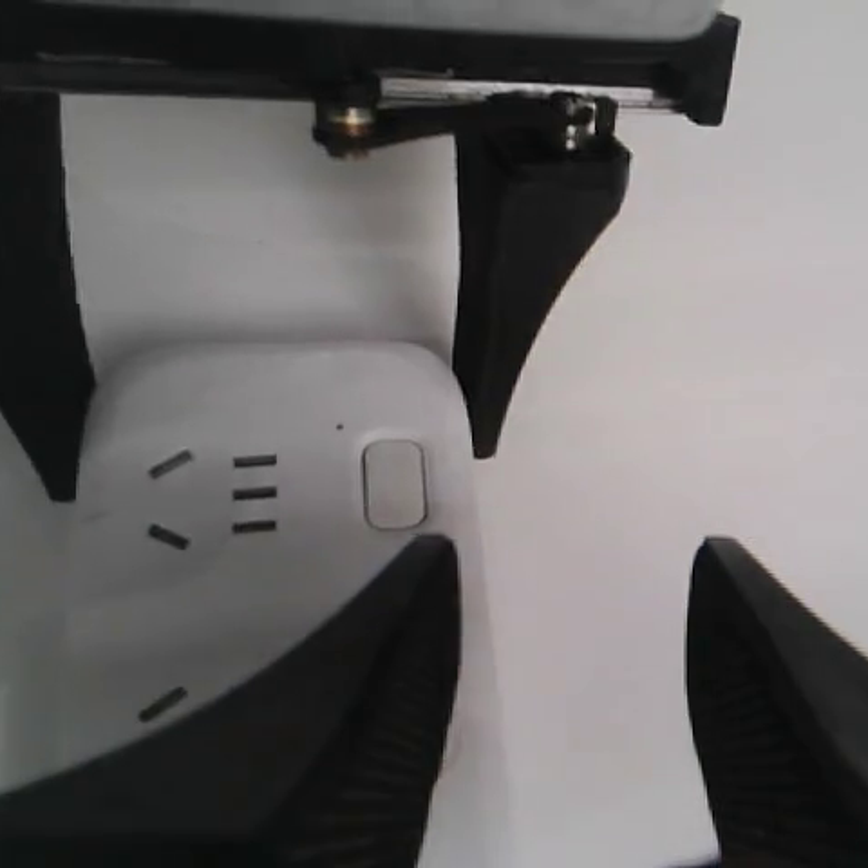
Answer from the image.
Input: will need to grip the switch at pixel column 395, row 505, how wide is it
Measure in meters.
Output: 0.011 metres
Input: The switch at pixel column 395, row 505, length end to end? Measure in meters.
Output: 0.018 metres
